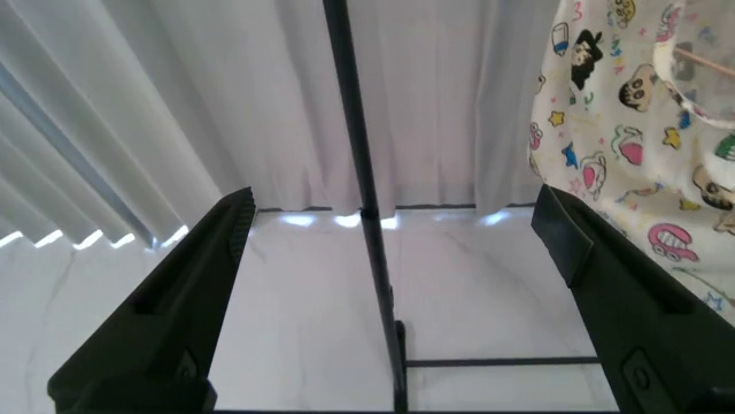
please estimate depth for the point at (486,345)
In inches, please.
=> 44.4 inches
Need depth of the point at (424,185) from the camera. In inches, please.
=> 57.0 inches
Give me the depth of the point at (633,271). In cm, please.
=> 14.6 centimeters
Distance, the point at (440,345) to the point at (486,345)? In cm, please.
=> 13.6 centimeters
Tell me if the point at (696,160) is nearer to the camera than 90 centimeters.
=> yes
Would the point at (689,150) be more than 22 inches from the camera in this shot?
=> no
